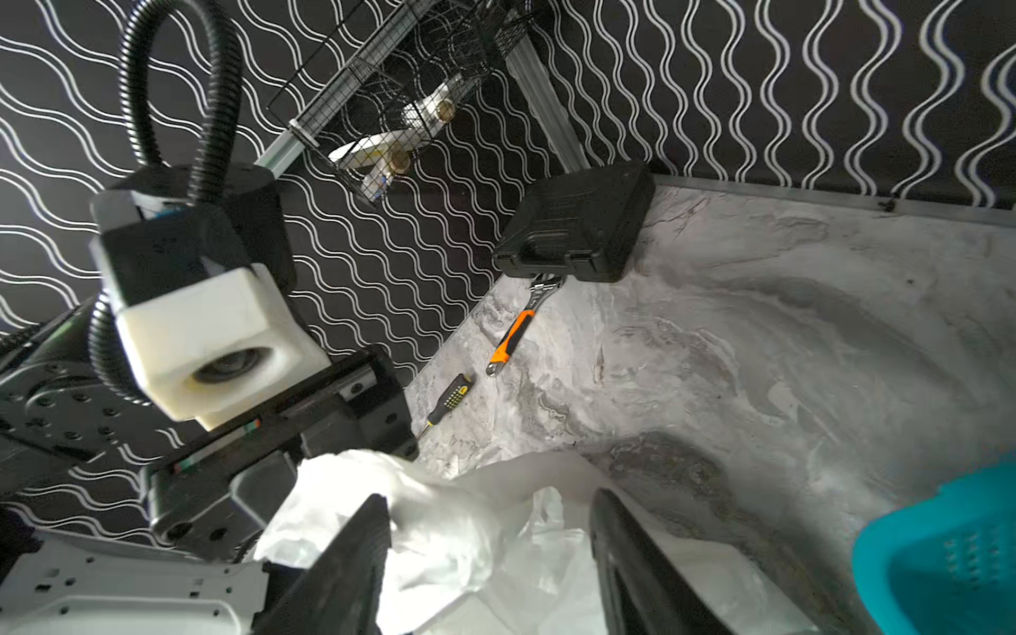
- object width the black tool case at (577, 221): 224 mm
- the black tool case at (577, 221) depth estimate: 554 mm
